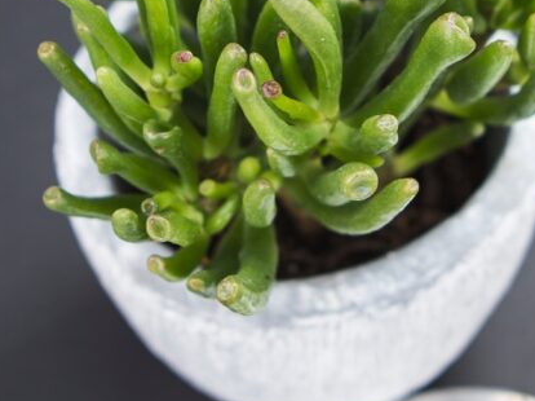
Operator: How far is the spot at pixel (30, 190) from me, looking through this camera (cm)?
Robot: 69.6 centimetres
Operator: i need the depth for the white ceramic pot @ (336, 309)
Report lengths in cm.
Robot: 55.5 centimetres
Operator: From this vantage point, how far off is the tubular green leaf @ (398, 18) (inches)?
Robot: 20.2 inches
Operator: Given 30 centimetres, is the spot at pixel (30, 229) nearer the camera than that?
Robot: no
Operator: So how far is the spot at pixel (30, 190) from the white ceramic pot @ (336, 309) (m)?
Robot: 0.171 metres
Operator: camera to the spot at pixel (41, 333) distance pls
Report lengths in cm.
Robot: 66.5 centimetres
